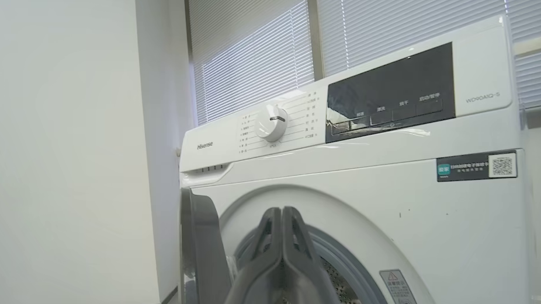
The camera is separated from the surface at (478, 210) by 25.9 cm.
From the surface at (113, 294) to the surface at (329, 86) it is 154.4 cm.
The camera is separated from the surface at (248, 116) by 45.1 cm.
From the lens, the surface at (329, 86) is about 36.6 cm away.
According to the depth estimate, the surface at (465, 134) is 26.7 cm from the camera.
